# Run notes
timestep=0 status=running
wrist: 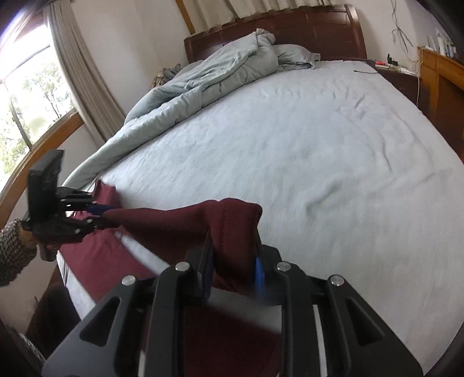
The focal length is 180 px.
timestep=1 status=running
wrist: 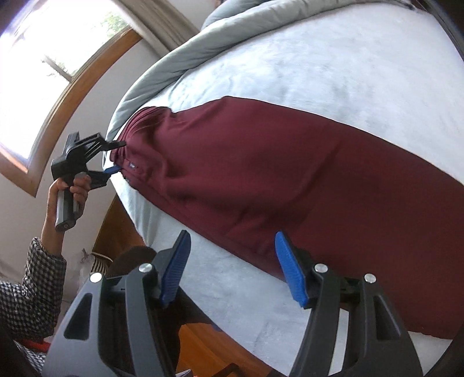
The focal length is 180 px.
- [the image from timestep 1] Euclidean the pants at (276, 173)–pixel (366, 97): 20.1 centimeters
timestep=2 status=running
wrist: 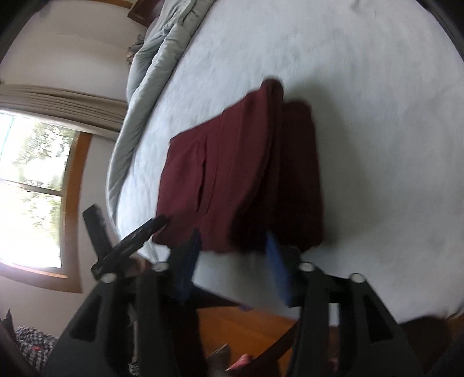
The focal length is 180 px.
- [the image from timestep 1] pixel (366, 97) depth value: 18.4 centimeters
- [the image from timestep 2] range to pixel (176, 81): 63.0 centimeters
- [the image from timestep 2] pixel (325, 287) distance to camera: 6.2 centimeters
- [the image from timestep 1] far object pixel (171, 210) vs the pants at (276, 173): Pixel (171, 210)
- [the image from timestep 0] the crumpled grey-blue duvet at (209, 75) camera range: 90.8 centimeters
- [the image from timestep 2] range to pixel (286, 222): 16.1 centimeters
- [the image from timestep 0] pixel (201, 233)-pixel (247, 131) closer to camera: Pixel (201, 233)
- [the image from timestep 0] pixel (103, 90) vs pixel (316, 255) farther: Pixel (103, 90)
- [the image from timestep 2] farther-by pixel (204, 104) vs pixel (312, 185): 23.9 centimeters
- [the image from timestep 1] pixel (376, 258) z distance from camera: 10.7 centimeters
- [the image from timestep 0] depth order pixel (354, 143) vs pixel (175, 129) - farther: Pixel (175, 129)
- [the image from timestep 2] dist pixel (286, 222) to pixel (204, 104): 36.2 centimeters
